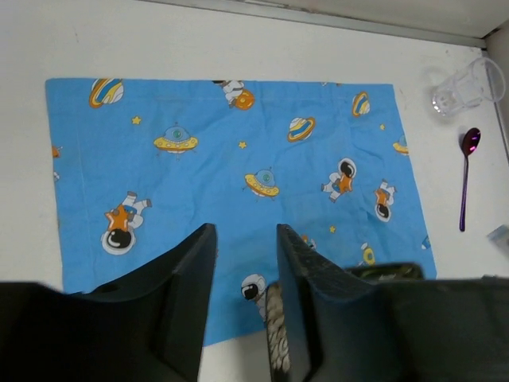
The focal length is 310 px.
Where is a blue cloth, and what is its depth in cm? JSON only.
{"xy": [160, 158], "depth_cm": 40.8}
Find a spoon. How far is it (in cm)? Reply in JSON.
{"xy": [472, 137], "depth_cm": 60.5}
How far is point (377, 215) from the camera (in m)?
0.513
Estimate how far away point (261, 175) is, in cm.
45.3
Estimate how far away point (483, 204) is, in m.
0.615
